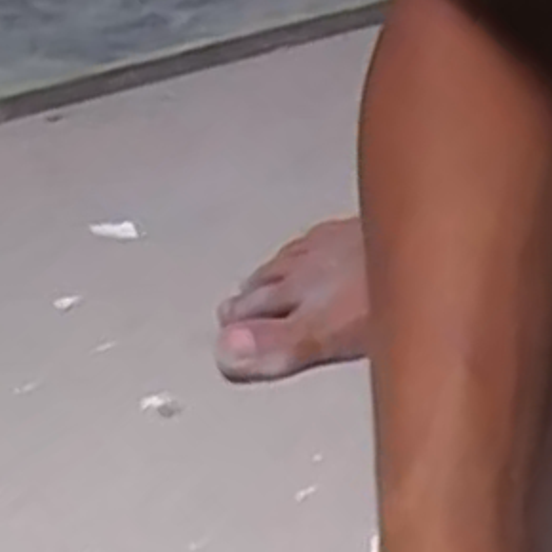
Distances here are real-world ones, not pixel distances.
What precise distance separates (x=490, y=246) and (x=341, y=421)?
214 mm

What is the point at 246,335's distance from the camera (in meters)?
0.604

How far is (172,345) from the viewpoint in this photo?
63.5 cm

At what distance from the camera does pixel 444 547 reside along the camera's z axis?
31.8cm

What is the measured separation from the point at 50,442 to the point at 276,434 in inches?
4.42

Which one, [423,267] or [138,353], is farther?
[138,353]

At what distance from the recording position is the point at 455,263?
1.188ft

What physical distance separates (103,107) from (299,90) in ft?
0.475

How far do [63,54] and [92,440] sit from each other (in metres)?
0.424

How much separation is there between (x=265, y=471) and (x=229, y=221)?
0.230 m

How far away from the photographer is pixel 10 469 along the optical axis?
0.581 m

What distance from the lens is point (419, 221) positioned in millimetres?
374

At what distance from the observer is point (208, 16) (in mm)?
968

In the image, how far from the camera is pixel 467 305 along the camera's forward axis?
356 millimetres

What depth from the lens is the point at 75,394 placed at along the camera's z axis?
615 mm

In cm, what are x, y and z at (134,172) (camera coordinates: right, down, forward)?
(-9.6, -7.1, 79.1)

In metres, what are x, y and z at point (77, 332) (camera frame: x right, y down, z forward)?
(-0.109, 0.030, 0.655)

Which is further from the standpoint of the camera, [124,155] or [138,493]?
[124,155]

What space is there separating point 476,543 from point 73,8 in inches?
30.43

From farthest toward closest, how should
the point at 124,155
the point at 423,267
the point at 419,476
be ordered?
1. the point at 124,155
2. the point at 423,267
3. the point at 419,476

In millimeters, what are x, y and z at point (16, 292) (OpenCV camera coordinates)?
(-149, 8, 687)

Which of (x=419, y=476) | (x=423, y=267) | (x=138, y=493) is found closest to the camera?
(x=419, y=476)
